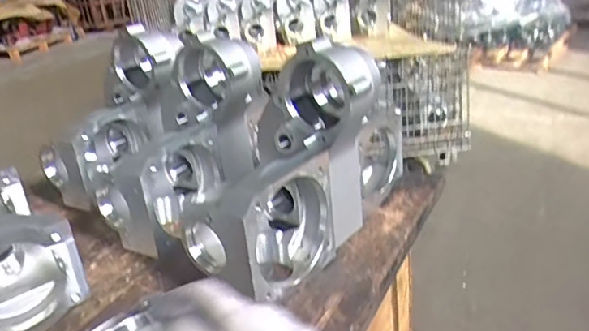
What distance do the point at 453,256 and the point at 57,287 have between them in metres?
1.11

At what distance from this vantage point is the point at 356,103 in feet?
2.64

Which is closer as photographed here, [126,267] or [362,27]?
[126,267]

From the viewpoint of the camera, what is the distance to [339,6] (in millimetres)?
2721

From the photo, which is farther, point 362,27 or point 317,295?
point 362,27

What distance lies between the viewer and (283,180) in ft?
2.35

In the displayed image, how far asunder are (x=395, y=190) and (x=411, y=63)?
1240 mm

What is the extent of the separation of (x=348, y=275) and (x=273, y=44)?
79.54 inches

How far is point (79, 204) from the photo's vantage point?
1059mm

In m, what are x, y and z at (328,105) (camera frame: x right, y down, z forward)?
(0.056, -0.099, 0.861)

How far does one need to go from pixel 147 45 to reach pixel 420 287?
0.97 meters

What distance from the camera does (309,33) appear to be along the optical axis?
262.9cm

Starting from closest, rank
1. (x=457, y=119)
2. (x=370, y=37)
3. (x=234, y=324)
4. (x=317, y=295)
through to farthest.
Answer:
(x=234, y=324)
(x=317, y=295)
(x=457, y=119)
(x=370, y=37)

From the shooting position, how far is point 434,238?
1.54 meters

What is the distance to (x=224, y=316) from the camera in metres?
0.35

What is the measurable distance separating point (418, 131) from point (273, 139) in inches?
52.66

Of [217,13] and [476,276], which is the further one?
[217,13]

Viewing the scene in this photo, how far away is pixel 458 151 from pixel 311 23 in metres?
1.01

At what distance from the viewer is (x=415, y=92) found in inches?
84.83

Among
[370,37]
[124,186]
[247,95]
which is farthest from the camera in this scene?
[370,37]

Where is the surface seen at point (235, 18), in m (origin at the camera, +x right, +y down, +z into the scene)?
(-0.299, -0.748, 2.638)

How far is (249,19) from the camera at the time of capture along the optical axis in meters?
2.68

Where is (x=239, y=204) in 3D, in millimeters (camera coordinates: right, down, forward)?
(-70, 50, 665)
